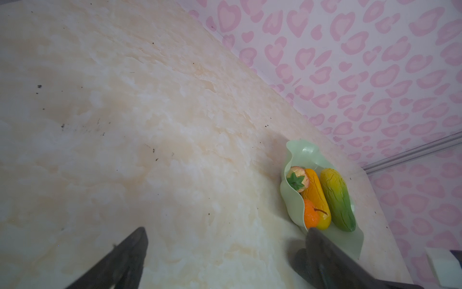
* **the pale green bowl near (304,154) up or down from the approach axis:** down
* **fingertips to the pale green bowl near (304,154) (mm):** 348
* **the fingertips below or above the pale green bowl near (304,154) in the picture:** below
